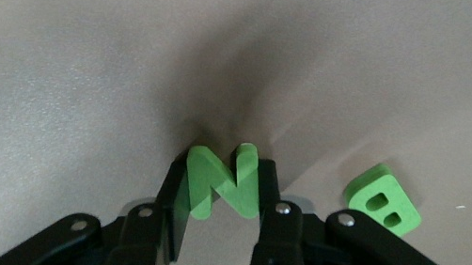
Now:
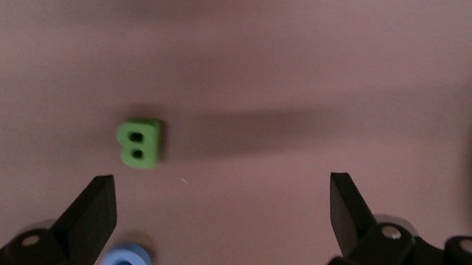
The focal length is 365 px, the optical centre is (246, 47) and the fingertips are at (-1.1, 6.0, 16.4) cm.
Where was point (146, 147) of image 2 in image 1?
[397, 204]
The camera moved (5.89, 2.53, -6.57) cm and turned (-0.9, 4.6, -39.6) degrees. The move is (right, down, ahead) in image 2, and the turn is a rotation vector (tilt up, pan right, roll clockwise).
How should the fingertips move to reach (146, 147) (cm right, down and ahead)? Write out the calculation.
Same point in image 1: (397, 204)
Lens distortion: small
With the camera's turn undone = (397, 204) rotated by (0.9, -4.6, 39.6) degrees = (237, 244)
Disparity in y = 244 − 147 = 97 px
Pixels from centre = 244 − 47 = 197 px
Depth = (focal length × move down − pixels from centre × move ahead) ÷ disparity = (365 × 2.53 − 197 × (-6.57)) ÷ 97 = (923.45 − (-1294.29)) ÷ 97 = 2217.74 ÷ 97 = 22.9 cm
Right of the camera = (x − centre x) × depth ÷ focal length = (146 − 246) × 22.9 ÷ 365 = -6.3 cm
Down from the camera = (y − centre y) × depth ÷ focal length = (147 − 47) × 22.9 ÷ 365 = 6.3 cm
From the fingertips = (right, down, depth) − fingertips = (-6.3, 6.3, 22.9) − (-1.1, 6.0, 16.4) = (-5.2, 0.3, 6.5) cm
If I closed now, would that point be between the fingertips? no
